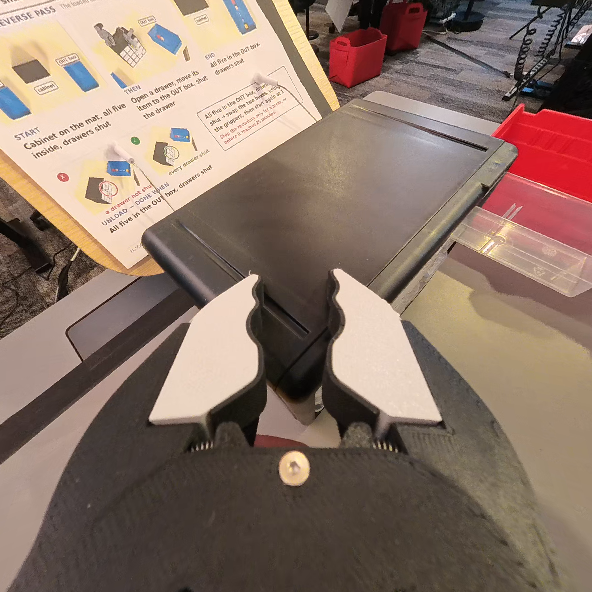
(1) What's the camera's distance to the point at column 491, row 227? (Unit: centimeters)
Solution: 20.2 cm
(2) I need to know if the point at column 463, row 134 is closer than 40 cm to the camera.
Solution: yes
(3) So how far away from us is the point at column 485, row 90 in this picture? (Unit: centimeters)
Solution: 209.2 cm
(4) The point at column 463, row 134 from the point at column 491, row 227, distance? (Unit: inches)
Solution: 3.2 in
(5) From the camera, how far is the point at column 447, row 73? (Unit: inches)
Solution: 90.5 in
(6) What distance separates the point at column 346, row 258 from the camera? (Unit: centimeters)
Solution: 15.1 cm
